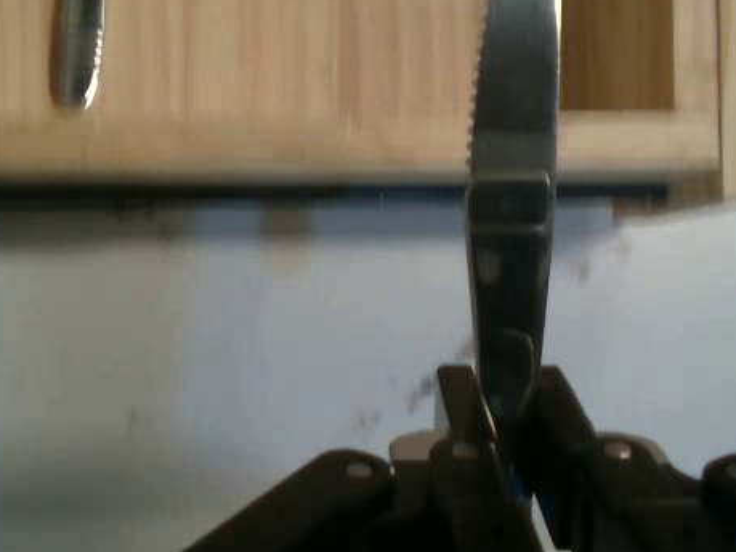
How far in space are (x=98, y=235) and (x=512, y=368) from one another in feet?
0.863

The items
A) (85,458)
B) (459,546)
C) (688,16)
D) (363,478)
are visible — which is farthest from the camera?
(85,458)

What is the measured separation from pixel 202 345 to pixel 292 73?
0.119 metres

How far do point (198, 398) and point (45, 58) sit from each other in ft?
0.496

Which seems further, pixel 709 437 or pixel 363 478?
pixel 709 437

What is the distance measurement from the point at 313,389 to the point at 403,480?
25.5 centimetres

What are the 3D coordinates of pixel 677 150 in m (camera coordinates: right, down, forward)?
(0.105, -0.043, 0.335)

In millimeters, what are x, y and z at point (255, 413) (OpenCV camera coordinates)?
(-46, 56, 393)

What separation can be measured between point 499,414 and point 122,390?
0.826ft

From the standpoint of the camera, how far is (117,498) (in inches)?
15.20

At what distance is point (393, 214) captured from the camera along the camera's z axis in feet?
1.326

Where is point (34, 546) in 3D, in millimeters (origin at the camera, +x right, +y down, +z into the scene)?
(-132, 107, 382)

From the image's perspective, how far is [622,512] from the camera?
0.394ft

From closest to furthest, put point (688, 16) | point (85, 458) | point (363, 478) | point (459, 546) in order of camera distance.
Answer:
1. point (459, 546)
2. point (363, 478)
3. point (688, 16)
4. point (85, 458)

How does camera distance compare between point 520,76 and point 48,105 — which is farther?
point 48,105

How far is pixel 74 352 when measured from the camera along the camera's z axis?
38.7cm

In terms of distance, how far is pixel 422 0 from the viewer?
1.341 ft

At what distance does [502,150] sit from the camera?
15.4 cm

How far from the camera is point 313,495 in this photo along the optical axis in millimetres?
129

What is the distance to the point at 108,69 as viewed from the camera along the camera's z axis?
392 millimetres

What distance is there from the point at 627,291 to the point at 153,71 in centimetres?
21.8

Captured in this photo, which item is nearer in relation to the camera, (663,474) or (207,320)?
(663,474)

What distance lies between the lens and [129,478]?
0.387 m
